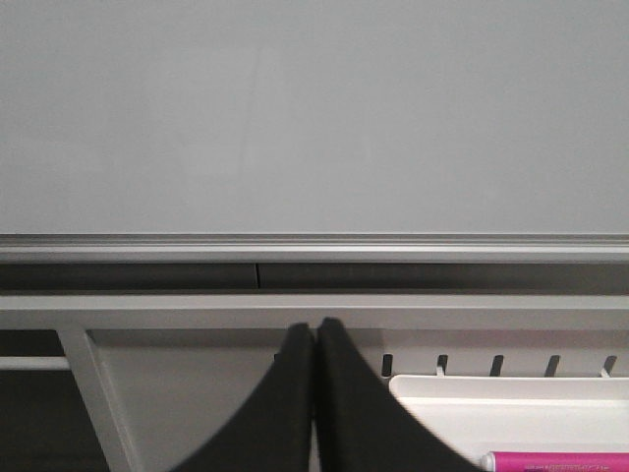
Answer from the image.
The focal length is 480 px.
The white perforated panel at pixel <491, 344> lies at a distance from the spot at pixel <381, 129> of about 18.8 cm.
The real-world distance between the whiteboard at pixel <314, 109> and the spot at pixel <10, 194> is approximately 18.5 cm.
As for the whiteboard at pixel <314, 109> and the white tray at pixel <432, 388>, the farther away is the white tray.
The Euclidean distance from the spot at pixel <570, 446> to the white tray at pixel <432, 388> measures 9.5 cm.
